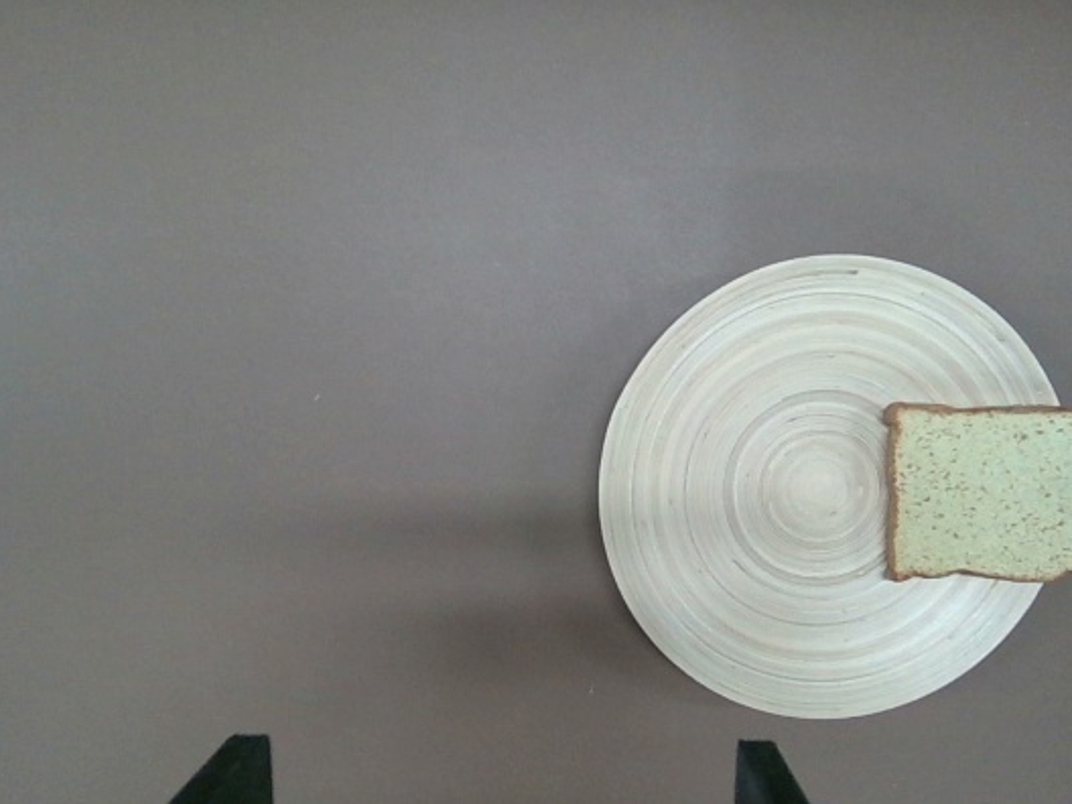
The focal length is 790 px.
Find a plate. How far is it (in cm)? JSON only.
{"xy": [742, 467], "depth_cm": 52.6}
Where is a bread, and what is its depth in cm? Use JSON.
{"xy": [1012, 494], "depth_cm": 48.4}
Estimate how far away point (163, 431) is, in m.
0.541
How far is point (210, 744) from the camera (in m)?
0.569
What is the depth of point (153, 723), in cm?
56.8
